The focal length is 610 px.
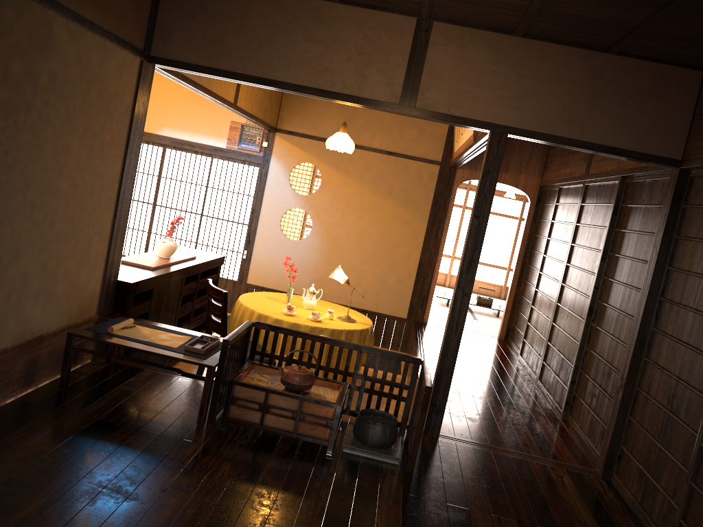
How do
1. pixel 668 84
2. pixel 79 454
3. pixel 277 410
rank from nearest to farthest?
1. pixel 79 454
2. pixel 277 410
3. pixel 668 84

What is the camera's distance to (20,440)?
285 cm

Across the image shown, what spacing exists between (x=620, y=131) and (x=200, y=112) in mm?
5601

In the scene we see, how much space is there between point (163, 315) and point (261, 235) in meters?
3.07

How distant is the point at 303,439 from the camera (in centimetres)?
335

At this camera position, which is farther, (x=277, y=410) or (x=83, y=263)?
(x=83, y=263)

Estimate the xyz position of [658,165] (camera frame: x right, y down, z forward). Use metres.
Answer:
(1.90, -0.50, 3.77)

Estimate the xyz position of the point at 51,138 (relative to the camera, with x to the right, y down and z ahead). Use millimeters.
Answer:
(-1535, -550, 3110)

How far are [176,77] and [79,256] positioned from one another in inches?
61.0

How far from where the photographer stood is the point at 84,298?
3807 mm

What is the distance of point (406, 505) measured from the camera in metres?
3.00

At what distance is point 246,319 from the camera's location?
5432mm

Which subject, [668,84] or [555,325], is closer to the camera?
[668,84]

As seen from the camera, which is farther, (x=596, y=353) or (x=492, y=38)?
(x=596, y=353)

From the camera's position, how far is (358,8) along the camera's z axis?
12.5ft

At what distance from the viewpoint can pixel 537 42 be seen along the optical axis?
374cm

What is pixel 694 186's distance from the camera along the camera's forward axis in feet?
11.9

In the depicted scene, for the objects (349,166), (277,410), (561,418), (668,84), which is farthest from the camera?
(349,166)

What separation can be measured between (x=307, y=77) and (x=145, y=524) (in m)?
2.68

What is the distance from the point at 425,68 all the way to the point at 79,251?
2.38 meters

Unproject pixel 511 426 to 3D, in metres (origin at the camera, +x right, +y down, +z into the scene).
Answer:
(1.18, 1.34, 4.50)

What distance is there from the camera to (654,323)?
374 cm

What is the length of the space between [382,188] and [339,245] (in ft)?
3.01
